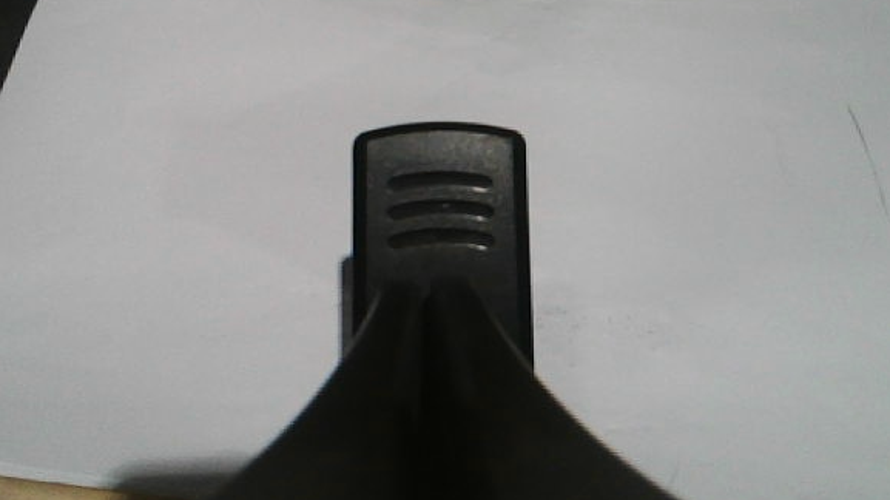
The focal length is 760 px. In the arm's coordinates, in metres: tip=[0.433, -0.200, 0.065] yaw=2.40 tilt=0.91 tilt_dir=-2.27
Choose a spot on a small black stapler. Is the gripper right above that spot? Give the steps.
Small black stapler: at (443, 229)
Spot straight below the gripper: (432, 425)
Offset right in the image: about 0.003 m
Offset up in the image: about 0.018 m
Image right, in the arm's axes = (cos(yaw), sin(yaw)) = (cos(2.40), sin(2.40)) = (-0.737, 0.675)
Image up, in the arm's axes = (-sin(yaw), cos(yaw)) = (-0.675, -0.737)
Move = offset right * image right + offset up * image up = 0.003 * (-0.737, 0.675) + 0.018 * (-0.675, -0.737) = (-0.014, -0.011) m
Goal = tip + move = (0.433, -0.200) + (-0.014, -0.011) = (0.419, -0.211) m
Distance to move = sqrt((-0.014)^2 + (-0.011)^2) = 0.018 m
Lined up (within 0.02 m)? 0.018 < 0.02, so yes
